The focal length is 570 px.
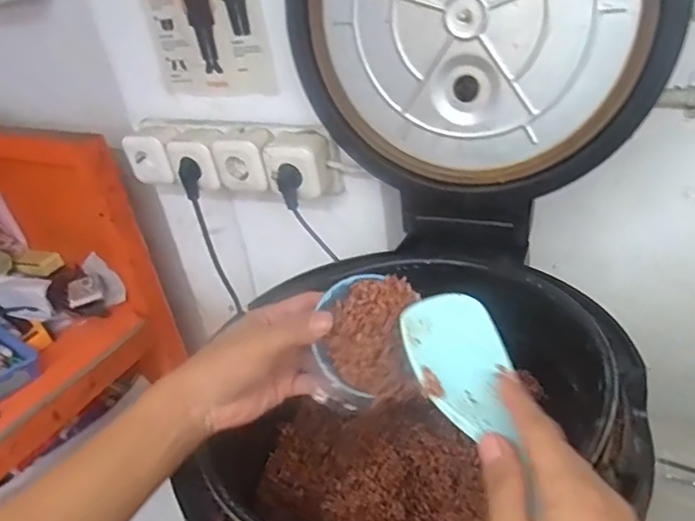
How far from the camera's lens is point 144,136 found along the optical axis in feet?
2.972

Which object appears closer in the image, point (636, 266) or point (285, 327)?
point (285, 327)

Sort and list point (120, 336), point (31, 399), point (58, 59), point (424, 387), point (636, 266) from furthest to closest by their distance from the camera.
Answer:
point (58, 59)
point (120, 336)
point (31, 399)
point (636, 266)
point (424, 387)

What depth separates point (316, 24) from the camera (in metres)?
0.667

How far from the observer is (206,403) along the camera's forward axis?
42.4 cm

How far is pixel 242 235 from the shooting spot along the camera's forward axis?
100.3cm

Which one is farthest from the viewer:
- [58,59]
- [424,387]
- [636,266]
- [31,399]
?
[58,59]

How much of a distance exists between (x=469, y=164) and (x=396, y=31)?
173mm

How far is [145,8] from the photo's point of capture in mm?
823

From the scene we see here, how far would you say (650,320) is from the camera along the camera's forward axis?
2.844ft

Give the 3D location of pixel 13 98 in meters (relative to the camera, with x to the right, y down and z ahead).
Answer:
(-0.903, -0.442, 1.574)

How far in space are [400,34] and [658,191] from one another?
0.445 meters

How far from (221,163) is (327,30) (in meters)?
0.270

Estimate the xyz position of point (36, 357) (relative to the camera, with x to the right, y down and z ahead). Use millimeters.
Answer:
(-614, 191, 1163)

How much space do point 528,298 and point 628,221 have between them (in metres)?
0.297

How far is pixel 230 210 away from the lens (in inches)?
39.10

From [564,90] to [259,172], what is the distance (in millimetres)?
427

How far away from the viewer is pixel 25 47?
4.707 ft

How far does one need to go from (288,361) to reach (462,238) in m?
0.318

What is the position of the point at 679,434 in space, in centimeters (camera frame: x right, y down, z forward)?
(42.8, 22.3, 72.3)

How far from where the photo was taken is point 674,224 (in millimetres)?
806

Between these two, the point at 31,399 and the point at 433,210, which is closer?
the point at 433,210

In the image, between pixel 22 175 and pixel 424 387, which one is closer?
pixel 424 387
